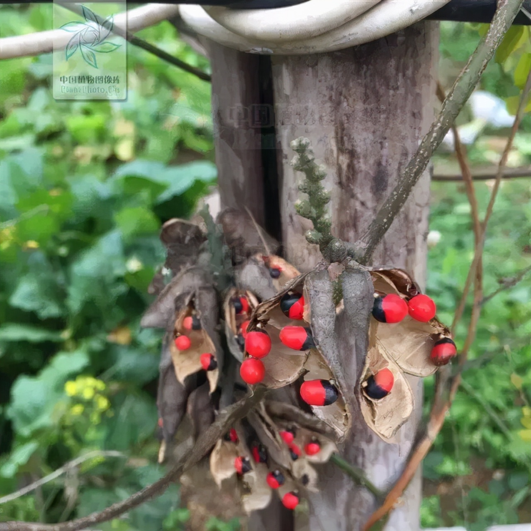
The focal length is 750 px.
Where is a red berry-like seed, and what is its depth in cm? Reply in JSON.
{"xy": [318, 392], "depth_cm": 11.8}
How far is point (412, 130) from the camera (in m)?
0.143
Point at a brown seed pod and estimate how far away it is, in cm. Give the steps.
Pixel: (409, 330)
Opposite edges: (385, 269), (424, 376)
Apparent size = √((424 − 385)² + (376 − 269)²) = 114 px
Actual size ≈ 2.0 cm
Depth = focal length × actual size / apparent size = 750 × 2.0 / 114 = 13.2 cm
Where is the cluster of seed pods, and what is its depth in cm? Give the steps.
Pixel: (272, 464)
Opposite edges: (210, 462), (328, 458)
Apparent size = √((328 − 210)² + (462 − 458)²) = 118 px
Actual size ≈ 2.7 cm
Depth = focal length × actual size / apparent size = 750 × 2.7 / 118 = 17.2 cm
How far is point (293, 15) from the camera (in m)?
0.128
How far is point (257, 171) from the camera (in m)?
0.154
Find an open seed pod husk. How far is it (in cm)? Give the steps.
Pixel: (171, 398)
Opposite edges: (162, 461), (170, 336)
Apparent size = √((170 − 162)² + (461 − 336)²) = 125 px
Actual size ≈ 2.8 cm
Depth = focal length × actual size / apparent size = 750 × 2.8 / 125 = 16.8 cm
